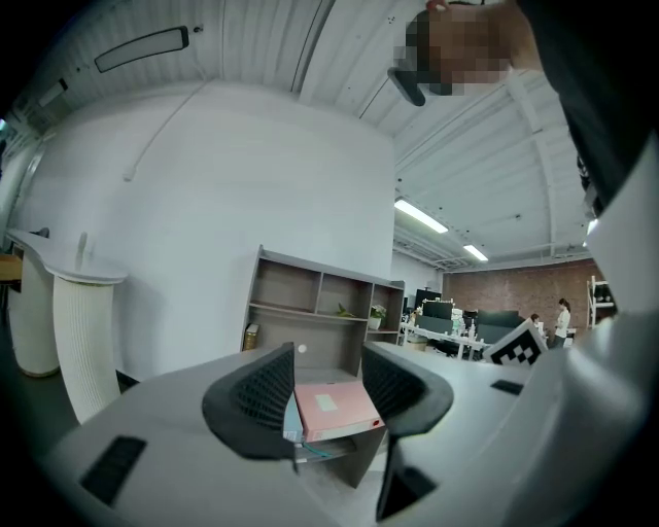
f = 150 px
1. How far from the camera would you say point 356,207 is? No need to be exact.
Close to 1057 millimetres.
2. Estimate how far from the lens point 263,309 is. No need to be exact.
Looks like 759 millimetres.
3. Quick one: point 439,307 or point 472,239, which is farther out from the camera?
Point 472,239 is the more distant one.
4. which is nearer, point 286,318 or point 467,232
Point 286,318, by the look of it.
